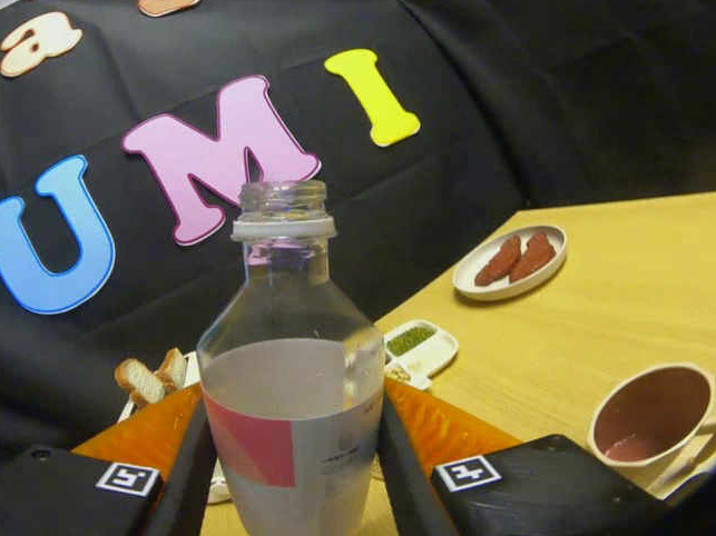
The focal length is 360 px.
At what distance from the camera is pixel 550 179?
3.161ft

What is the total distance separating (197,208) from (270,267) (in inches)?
23.37

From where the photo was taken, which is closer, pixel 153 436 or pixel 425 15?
pixel 153 436

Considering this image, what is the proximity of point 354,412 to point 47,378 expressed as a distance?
2.388 feet

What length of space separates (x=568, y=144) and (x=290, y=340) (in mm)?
1061

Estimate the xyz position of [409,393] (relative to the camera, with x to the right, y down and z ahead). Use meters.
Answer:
(0.021, 0.056, 0.134)

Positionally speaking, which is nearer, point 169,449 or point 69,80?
point 169,449

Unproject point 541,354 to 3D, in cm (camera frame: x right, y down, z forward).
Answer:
(21.3, 11.7, 37.2)

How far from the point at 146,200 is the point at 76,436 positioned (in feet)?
1.94

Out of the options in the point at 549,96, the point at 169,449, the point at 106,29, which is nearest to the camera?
the point at 169,449

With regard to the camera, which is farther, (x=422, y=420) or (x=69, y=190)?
(x=69, y=190)

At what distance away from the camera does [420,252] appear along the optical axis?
827 mm

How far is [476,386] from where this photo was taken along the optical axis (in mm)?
385

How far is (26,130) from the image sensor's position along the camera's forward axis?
45.6 centimetres

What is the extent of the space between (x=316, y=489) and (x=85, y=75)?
0.88 metres

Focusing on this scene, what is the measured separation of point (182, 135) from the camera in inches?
23.73

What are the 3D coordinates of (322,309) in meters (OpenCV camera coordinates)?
(-0.010, 0.014, 0.106)

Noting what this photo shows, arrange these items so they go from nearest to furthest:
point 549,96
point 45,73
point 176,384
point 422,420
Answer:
point 422,420 < point 176,384 < point 45,73 < point 549,96

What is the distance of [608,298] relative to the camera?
37.9cm

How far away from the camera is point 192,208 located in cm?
61.5

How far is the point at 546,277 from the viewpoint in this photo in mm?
496

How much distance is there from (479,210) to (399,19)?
0.70m

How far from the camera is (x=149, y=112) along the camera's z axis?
0.57 metres
